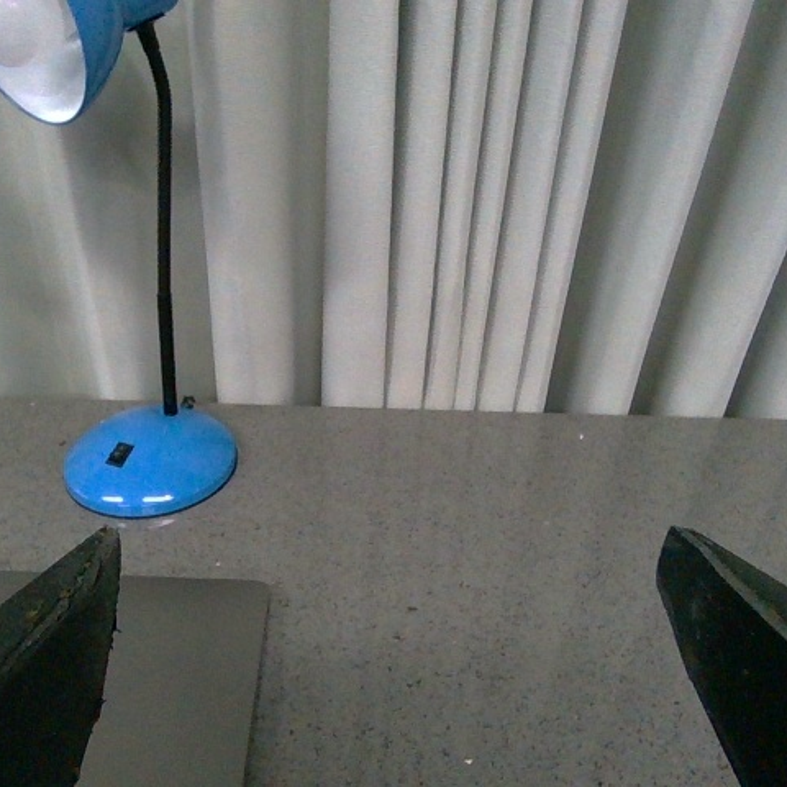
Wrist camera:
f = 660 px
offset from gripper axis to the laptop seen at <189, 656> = 8.8 centimetres left and 24.4 centimetres down.
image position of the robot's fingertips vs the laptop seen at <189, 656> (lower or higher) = Higher.
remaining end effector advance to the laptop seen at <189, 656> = 17.3 centimetres.
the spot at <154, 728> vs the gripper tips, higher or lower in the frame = Lower.
